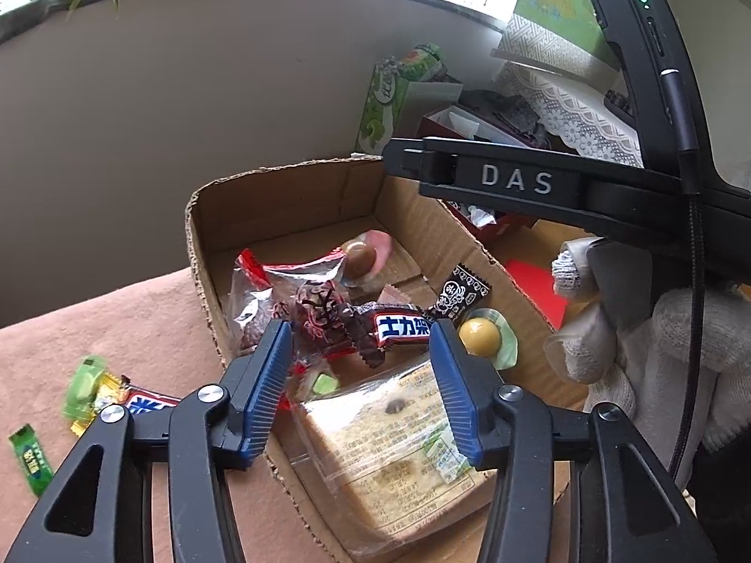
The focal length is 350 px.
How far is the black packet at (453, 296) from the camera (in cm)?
24.3
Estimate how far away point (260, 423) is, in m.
0.075
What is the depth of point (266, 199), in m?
0.244
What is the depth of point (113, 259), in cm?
62.7
